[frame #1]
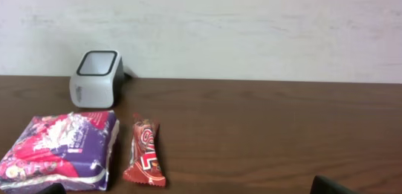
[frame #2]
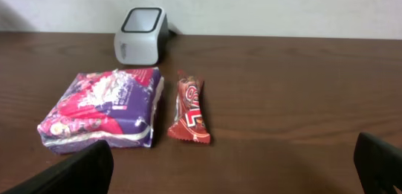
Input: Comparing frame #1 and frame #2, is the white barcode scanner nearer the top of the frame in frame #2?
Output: Yes
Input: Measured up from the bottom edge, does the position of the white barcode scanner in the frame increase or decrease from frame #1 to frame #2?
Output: Increase
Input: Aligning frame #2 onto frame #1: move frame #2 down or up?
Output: Down
